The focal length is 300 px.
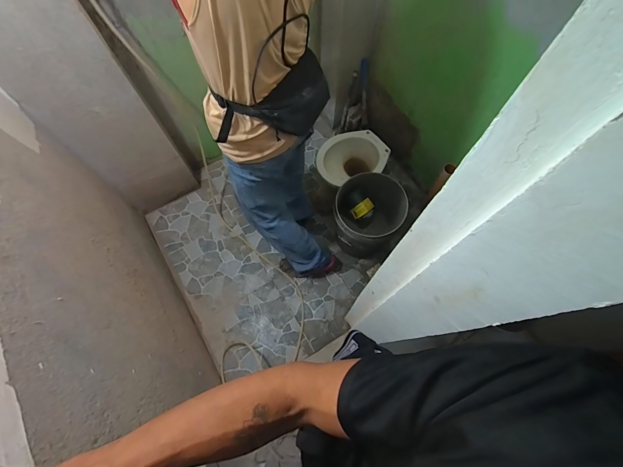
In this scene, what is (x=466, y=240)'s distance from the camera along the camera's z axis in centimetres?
30.8

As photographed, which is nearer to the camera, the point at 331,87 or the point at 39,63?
the point at 39,63

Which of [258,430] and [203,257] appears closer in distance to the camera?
[258,430]

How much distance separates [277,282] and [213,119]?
3.010 ft

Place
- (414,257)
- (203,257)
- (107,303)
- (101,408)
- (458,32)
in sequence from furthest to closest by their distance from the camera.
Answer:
(203,257), (458,32), (107,303), (101,408), (414,257)

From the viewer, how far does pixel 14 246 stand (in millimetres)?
594

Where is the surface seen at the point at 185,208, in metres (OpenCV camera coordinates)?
(-0.678, -0.136, 1.601)

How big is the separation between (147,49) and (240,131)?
68.2cm

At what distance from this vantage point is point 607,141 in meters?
0.16

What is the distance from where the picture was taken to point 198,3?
1.654 ft

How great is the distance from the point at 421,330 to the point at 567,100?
453 millimetres

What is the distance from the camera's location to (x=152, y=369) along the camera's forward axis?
2.684 ft

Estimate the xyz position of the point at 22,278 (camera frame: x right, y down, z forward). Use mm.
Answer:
(-554, 87, 571)

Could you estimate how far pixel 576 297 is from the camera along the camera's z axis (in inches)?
8.91

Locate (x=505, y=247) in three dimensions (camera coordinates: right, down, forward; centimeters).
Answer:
(17.2, 1.2, 26.3)

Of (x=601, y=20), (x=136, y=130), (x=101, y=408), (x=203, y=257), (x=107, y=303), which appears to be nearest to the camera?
(x=601, y=20)

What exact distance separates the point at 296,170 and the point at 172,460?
3.573 feet

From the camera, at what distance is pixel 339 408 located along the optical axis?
0.29 meters

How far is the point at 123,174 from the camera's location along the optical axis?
4.151ft

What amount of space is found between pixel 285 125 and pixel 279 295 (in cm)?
93.6

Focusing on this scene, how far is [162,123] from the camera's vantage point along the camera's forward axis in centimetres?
135.6

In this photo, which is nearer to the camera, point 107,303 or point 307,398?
point 307,398

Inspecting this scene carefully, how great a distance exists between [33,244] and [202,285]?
846 millimetres
